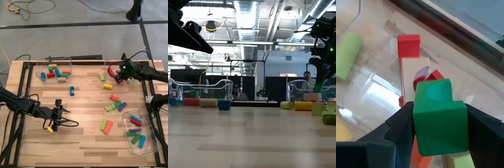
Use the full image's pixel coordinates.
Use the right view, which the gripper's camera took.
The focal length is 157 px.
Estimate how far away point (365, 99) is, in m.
0.207
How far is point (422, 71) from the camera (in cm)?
17.7
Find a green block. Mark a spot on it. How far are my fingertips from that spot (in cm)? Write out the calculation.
Where the fingertips would meet: pixel (439, 109), depth ≈ 10.9 cm
Green block: pixel (438, 114), depth ≈ 9.0 cm
Forward = object depth − fingertip depth = 9.0 − 10.9 = -1.9 cm
Right of the fingertips ≈ -0.2 cm
Down from the fingertips ≈ 0.0 cm
Distance = √(forward² + right² + down²) = √((-1.9)² + (-0.2)² + 0.0²) = 1.9 cm
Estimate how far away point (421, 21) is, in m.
0.250
